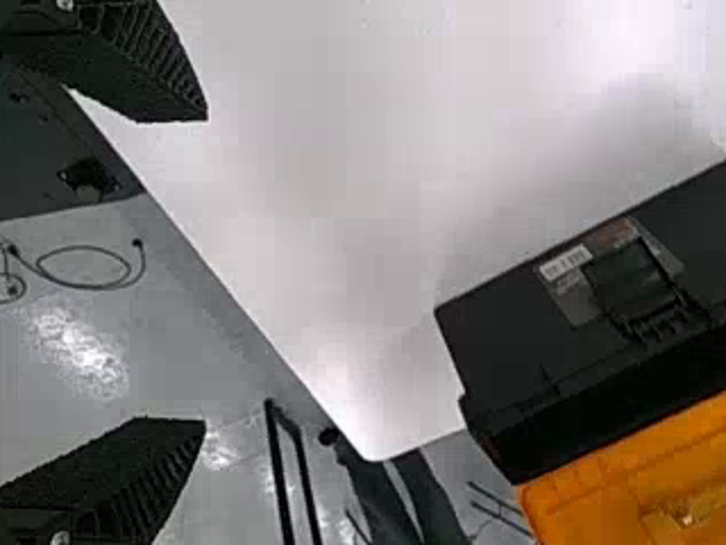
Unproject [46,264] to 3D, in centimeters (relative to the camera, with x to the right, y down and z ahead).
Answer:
(-76.9, -2.0, 124.0)

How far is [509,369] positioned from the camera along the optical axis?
1.385 feet

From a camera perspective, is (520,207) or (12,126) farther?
(12,126)

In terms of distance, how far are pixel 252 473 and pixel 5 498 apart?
2.42 metres

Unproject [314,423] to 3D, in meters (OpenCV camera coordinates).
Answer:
(-0.208, 0.655, 2.154)

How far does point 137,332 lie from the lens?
150.2 cm

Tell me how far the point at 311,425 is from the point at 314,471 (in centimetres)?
36.0

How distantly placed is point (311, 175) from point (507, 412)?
24.4 cm

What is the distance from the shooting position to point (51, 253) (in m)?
1.21

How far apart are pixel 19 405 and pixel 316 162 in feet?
5.56

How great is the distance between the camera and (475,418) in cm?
40.7

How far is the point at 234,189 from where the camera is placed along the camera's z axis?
1.140 ft

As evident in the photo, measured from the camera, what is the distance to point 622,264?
419 mm

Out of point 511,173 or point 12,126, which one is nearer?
point 511,173

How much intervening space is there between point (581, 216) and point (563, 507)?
0.32m

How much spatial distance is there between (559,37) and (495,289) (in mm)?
238

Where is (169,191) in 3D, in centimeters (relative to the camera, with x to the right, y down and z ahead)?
(-12.9, -5.4, 33.5)

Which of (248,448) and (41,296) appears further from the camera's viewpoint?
(248,448)

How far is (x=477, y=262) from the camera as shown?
47.1cm

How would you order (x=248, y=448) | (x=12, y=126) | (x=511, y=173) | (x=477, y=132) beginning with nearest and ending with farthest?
(x=477, y=132), (x=511, y=173), (x=12, y=126), (x=248, y=448)

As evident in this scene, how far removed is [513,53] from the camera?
0.32m

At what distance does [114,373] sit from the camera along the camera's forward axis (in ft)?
5.27

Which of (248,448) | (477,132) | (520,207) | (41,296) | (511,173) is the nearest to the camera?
(477,132)
